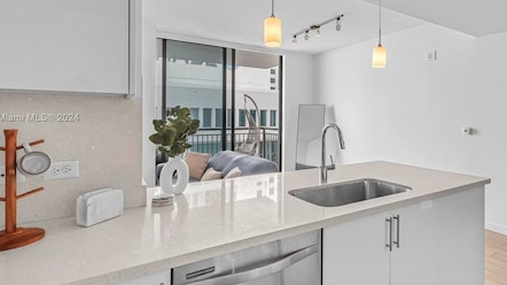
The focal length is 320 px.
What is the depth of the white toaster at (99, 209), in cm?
127.8
